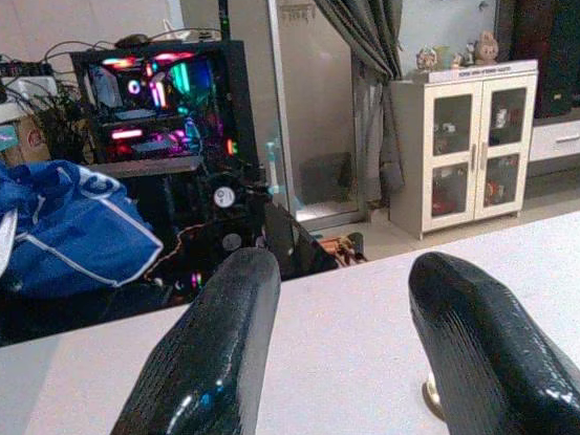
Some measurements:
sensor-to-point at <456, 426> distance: 0.08 metres
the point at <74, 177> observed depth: 0.80 metres
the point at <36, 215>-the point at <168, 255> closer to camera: the point at <36, 215>
